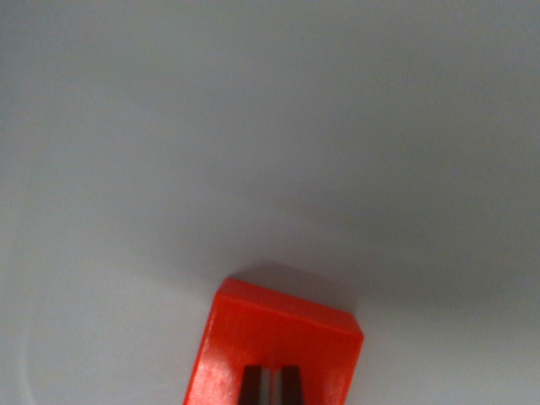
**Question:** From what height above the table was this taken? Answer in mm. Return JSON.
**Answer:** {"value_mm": 162}

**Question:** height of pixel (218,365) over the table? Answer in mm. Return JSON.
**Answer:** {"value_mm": 20}

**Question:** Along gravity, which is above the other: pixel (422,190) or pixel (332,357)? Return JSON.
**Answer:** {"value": "pixel (332,357)"}

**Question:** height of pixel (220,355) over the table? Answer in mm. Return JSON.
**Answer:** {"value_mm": 20}

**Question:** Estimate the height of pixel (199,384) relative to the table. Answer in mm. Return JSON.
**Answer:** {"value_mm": 20}

